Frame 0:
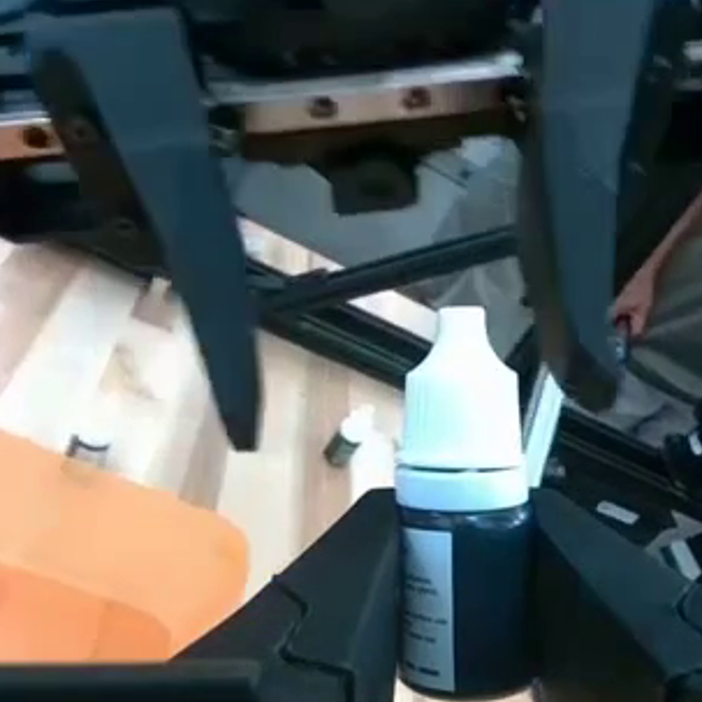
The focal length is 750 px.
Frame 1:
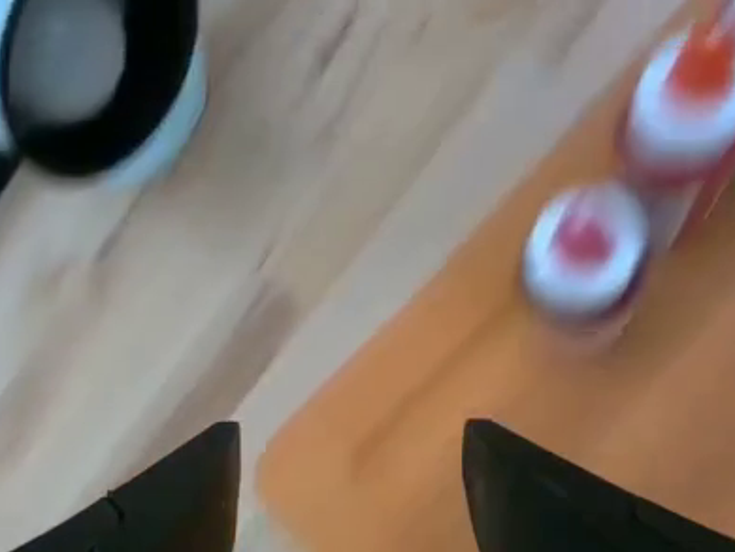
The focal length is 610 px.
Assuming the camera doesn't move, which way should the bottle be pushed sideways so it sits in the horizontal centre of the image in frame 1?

Left.

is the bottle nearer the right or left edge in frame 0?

Right.

